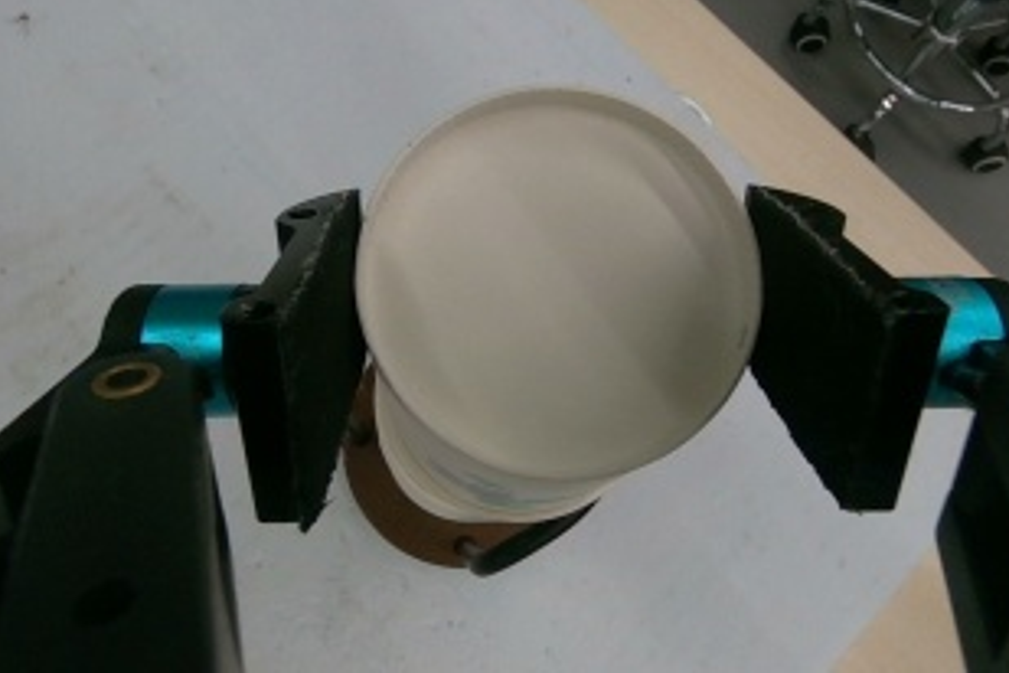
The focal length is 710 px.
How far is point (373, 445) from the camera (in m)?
0.300
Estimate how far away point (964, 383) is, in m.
0.079
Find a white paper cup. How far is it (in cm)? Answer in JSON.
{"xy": [560, 266], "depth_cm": 9.9}
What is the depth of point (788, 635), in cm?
30.5
